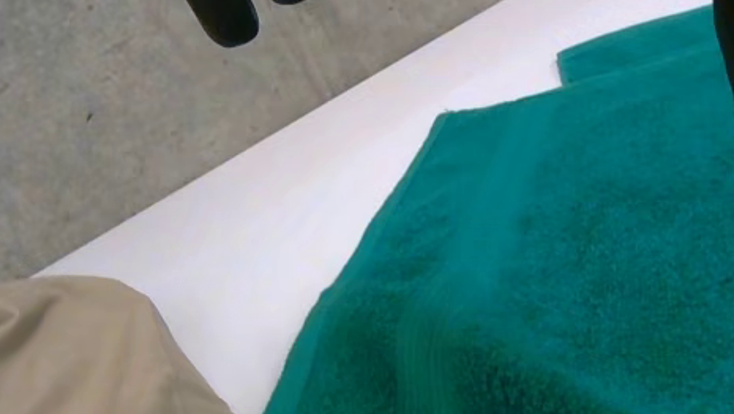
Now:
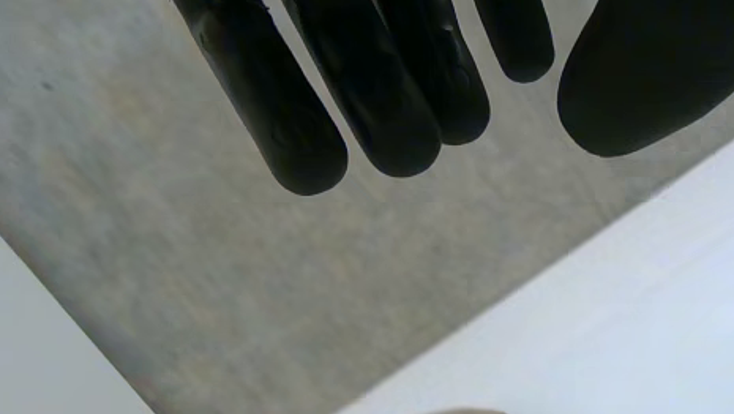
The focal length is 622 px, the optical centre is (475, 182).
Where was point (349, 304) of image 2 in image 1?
out of view
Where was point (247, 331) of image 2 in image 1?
out of view
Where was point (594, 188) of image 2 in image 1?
[308, 57]
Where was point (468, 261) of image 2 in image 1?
[138, 133]
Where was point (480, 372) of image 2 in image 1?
[137, 260]
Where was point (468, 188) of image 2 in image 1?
[135, 38]
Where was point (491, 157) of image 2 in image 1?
[169, 0]
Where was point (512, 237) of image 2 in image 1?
[200, 108]
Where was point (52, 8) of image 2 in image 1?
out of view
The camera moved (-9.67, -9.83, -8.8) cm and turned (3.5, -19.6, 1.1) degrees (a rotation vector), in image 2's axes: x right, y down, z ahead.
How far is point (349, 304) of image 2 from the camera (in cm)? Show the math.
Same point in image 1: out of view, so can't triangulate
Depth by eye: about 71.8 cm
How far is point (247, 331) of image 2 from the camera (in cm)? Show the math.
Same point in image 1: out of view, so can't triangulate
Depth by eye: about 69.5 cm
